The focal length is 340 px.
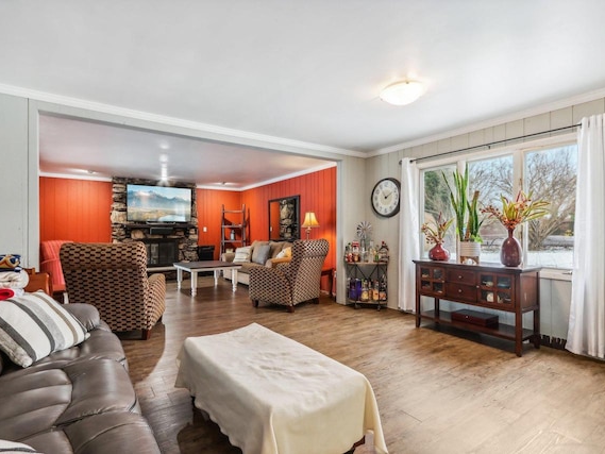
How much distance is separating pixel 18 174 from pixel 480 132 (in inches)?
185

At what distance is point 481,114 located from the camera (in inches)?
144

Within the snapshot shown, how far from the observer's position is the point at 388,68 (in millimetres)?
2643

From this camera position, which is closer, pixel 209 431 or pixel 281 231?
pixel 209 431

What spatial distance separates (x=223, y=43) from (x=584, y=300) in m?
3.65

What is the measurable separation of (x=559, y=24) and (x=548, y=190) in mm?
1911

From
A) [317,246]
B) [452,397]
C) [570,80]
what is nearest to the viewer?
[452,397]

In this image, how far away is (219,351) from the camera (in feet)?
6.68

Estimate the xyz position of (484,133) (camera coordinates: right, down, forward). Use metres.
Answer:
(2.10, -1.08, 3.96)

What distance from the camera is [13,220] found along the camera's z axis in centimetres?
295

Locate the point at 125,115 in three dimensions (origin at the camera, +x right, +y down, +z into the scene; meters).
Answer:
(-1.80, -1.14, 3.49)

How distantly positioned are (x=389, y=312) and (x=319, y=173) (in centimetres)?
304

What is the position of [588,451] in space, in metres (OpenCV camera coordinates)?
(1.48, 1.16, 1.77)

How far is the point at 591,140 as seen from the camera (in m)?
3.01

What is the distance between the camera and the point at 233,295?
19.9 feet

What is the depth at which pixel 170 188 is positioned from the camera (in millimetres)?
8350

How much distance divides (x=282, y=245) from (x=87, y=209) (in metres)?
4.59

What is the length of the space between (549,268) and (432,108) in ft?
6.59

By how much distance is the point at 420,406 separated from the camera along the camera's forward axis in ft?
7.22

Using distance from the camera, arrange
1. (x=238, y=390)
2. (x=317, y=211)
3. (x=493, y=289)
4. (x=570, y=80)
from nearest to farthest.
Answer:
1. (x=238, y=390)
2. (x=570, y=80)
3. (x=493, y=289)
4. (x=317, y=211)

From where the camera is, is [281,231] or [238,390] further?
[281,231]

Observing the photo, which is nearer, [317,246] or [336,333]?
[336,333]

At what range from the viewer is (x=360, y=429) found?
1.68 metres
